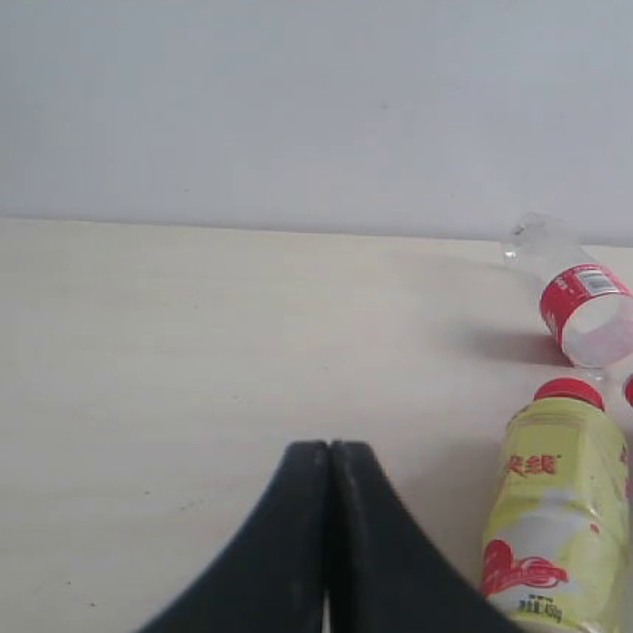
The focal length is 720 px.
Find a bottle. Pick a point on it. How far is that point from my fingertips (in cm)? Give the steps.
Where the fingertips would meet: pixel (337, 495), depth ≈ 12.0 cm
Bottle: pixel (601, 326), depth ≈ 49.2 cm
Ahead = object depth − fingertip depth = 49.2 − 12.0 = 37.2 cm
Right of the fingertips ≈ 18.3 cm
Down from the fingertips ≈ -1.5 cm
Total distance = √(ahead² + right² + down²) = √(37.2² + 18.3² + (-1.5)²) = 41.5 cm
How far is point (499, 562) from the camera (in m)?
0.30
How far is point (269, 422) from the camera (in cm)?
44.3
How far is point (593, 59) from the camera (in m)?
0.65
